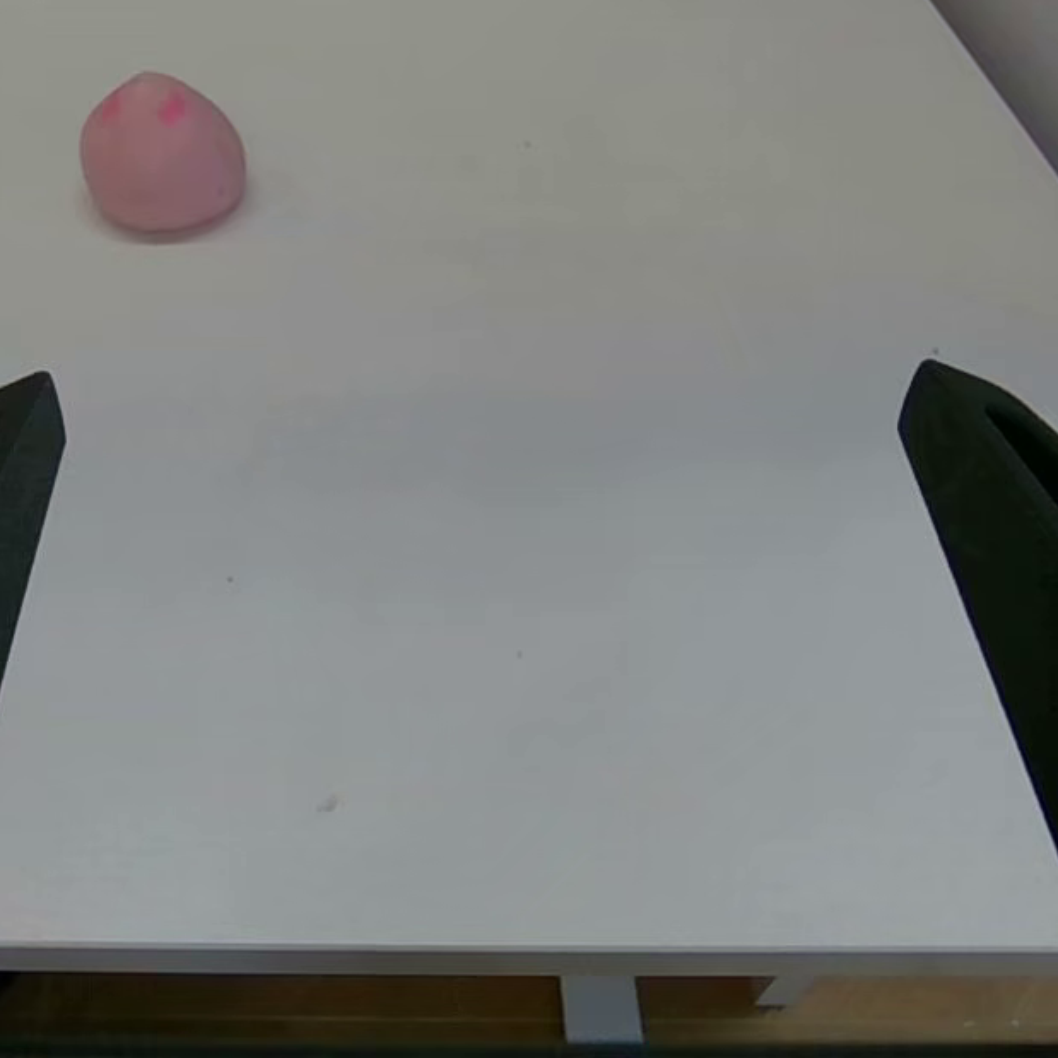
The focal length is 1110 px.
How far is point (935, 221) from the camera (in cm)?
43.8
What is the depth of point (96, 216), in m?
0.445
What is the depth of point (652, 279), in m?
0.413
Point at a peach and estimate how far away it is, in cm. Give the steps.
Position in the image: (159, 152)
Opposite edges: (147, 72), (177, 235)
Apparent size = √((177 − 147)² + (235 − 72)²) = 166 px
Real size ≈ 6.3 cm
Depth = focal length × real size / apparent size = 1110 × 6.3 / 166 = 42.1 cm
